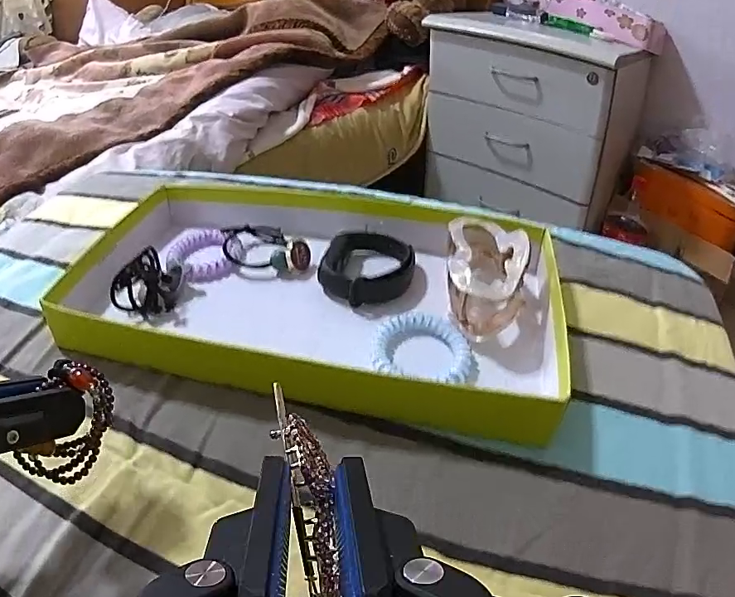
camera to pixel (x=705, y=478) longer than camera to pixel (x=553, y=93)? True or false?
false
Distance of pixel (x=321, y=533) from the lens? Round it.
0.11m
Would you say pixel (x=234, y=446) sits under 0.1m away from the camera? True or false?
false
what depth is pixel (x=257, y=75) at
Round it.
0.85m
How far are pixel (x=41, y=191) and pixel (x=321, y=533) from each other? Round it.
0.67m
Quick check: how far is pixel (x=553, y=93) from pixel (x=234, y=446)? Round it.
0.89m
